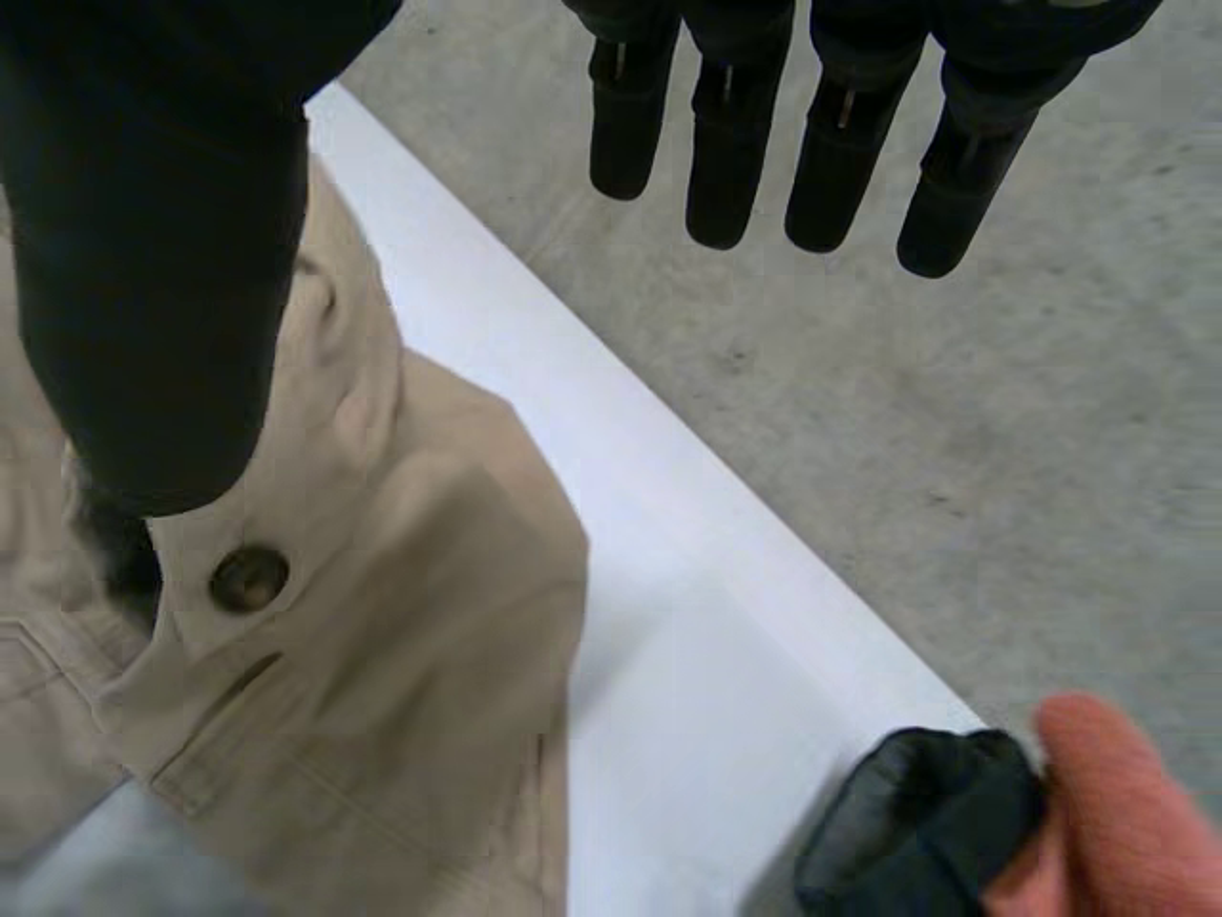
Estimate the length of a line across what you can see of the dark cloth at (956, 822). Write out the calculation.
Real size ≈ 9.4 cm
Edge pixels: (816, 822), (1043, 822)
Size in the image = 1043 - 816 = 227 px
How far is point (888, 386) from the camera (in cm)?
60.5
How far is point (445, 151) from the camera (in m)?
0.727
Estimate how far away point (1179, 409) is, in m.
0.525
